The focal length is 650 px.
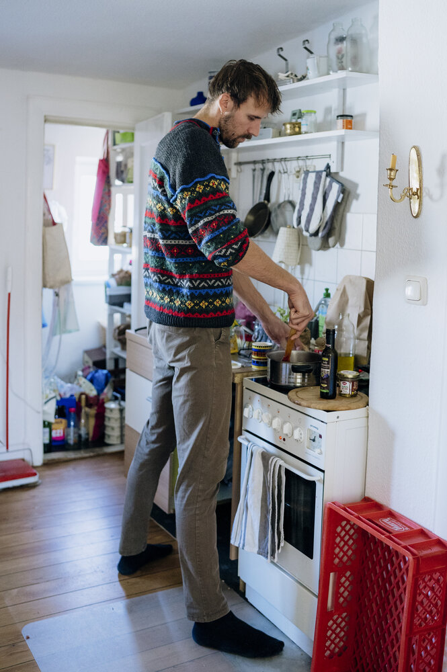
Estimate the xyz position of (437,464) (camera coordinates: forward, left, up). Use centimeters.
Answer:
(170, -55, -33)

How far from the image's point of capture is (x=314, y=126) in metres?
2.68

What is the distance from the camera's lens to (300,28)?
2.67 meters

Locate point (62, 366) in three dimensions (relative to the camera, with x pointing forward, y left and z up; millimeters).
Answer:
(5027, 1238, -235)

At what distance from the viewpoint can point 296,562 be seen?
200 cm

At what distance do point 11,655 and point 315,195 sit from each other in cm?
196

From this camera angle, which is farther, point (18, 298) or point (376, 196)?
point (18, 298)

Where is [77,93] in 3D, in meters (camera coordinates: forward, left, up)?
(3.52, 0.78, 1.30)

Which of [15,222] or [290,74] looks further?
[15,222]

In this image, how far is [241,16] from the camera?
247cm

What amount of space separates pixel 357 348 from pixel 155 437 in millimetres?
770

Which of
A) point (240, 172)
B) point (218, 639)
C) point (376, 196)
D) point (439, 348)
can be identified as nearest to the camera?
point (439, 348)

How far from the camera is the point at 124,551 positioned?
242 centimetres

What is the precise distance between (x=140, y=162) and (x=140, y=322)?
0.90 meters

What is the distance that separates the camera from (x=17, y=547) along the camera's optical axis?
8.75 ft

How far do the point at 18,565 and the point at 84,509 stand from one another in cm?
56

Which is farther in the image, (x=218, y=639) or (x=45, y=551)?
(x=45, y=551)

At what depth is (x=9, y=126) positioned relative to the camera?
335cm

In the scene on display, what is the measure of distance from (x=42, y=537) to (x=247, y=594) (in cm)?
97

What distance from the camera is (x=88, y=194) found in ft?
17.0

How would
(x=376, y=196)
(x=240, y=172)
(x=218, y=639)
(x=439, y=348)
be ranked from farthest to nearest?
(x=240, y=172)
(x=376, y=196)
(x=218, y=639)
(x=439, y=348)

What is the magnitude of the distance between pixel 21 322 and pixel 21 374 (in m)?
0.28

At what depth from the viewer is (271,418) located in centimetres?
207
